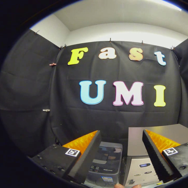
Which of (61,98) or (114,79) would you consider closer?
(114,79)

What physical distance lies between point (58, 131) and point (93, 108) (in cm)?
66.9

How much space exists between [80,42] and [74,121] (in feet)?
4.493

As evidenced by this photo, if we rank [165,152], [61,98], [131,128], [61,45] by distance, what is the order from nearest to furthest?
[165,152]
[131,128]
[61,98]
[61,45]

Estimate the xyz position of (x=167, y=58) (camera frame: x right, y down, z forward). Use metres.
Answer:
(0.979, -0.639, 0.787)

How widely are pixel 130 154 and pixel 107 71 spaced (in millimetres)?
957

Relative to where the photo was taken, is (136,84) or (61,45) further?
(61,45)

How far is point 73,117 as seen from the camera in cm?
99.3

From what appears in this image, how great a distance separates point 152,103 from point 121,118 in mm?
431

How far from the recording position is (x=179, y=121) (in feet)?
1.978

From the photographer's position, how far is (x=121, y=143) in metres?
0.812

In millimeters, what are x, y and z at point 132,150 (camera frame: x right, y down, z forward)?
(116, 234, 218)

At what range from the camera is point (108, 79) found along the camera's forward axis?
96.2 cm

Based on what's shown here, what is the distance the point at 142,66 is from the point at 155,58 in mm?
273

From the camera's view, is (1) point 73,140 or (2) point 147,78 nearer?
(2) point 147,78

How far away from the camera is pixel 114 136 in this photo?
851 mm

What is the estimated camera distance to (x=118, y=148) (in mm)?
486

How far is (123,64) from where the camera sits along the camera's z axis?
94.8cm

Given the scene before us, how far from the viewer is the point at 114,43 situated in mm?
1028

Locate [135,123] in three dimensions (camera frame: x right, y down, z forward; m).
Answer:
(0.440, 0.387, 0.821)

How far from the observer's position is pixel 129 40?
98.7 centimetres

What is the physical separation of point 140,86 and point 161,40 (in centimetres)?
111.3

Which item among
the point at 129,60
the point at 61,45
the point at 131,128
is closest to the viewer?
the point at 131,128
